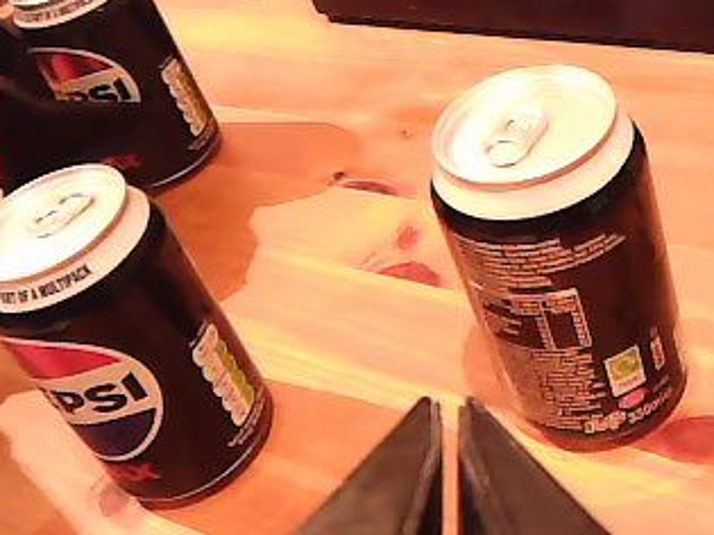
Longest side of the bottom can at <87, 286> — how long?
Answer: 4.8 in
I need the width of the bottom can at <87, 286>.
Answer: 2.4 in
